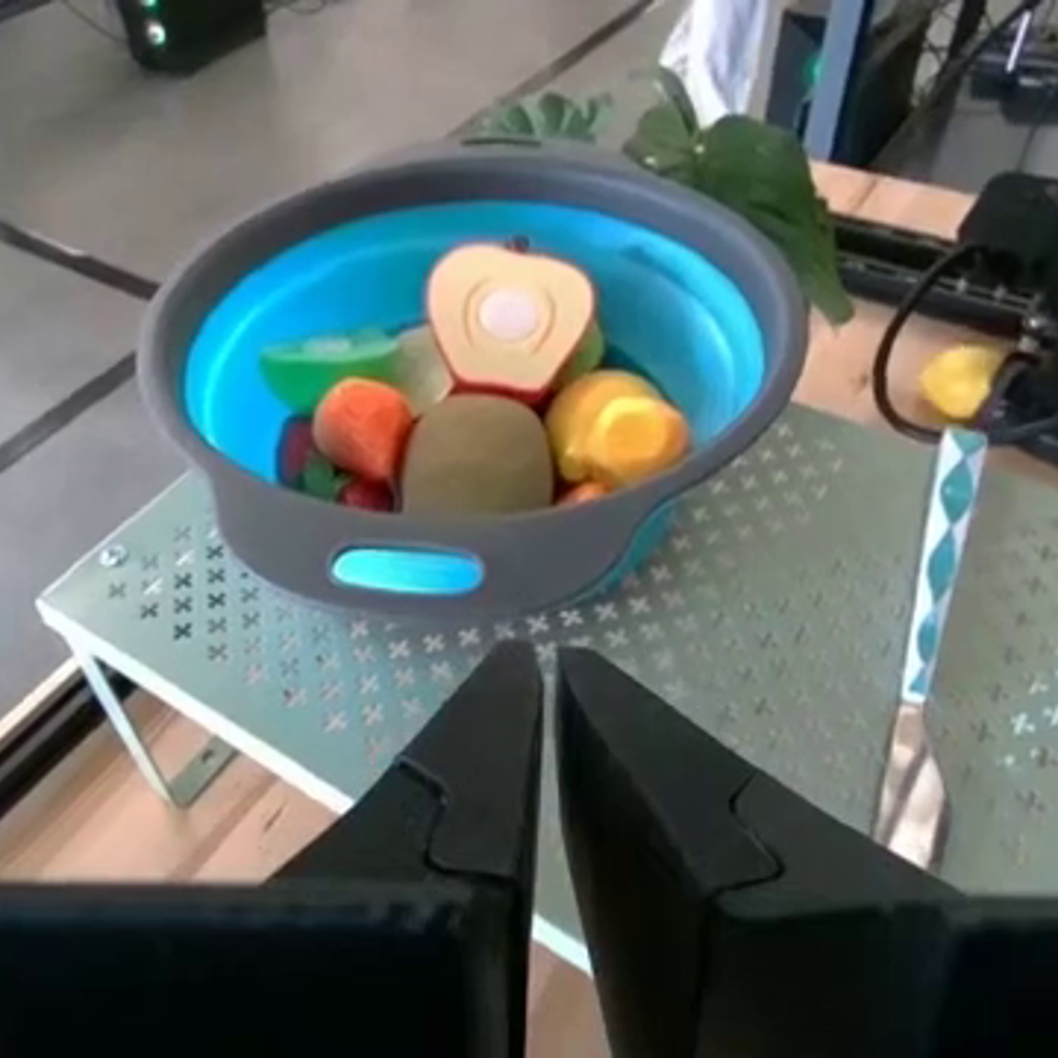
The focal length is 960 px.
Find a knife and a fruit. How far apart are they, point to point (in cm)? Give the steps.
Knife: pixel (912, 803), depth ≈ 25.1 cm
Fruit: pixel (365, 421), depth ≈ 29.5 cm
Difference in the image plane ≈ 18.3 cm
Depth difference = 29.5 − 25.1 = 4.4 cm
Straight-line distance = √(difference in the image plane² + depth difference²) = √(18.3² + 4.4²) = 18.8 cm
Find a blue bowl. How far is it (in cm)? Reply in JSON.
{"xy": [318, 265], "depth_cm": 34.7}
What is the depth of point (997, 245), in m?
0.467
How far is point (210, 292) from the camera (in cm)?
31.6
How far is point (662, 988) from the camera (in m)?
0.068
